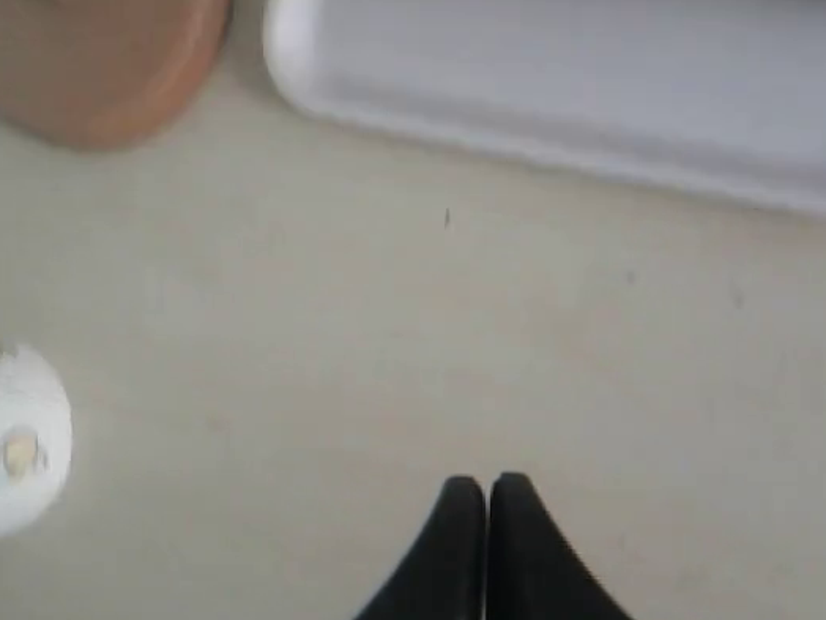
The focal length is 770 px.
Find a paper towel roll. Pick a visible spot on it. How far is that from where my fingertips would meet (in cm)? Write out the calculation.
Where the fingertips would meet: at (489, 534), depth: about 12.0 cm
Paper towel roll: at (30, 410), depth: about 35.0 cm
Forward = object depth - fingertip depth = 35.0 - 12.0 = 23.0 cm
Right of the fingertips: about -20.6 cm
Down from the fingertips: about 0.5 cm
Distance = sqrt(forward^2 + right^2 + down^2) = sqrt(23.0^2 + (-20.6)^2 + 0.5^2) = 30.9 cm
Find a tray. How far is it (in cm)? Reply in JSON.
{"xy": [815, 98], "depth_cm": 29.4}
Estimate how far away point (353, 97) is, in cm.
33.5
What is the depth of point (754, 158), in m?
0.298
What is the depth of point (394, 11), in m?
0.331
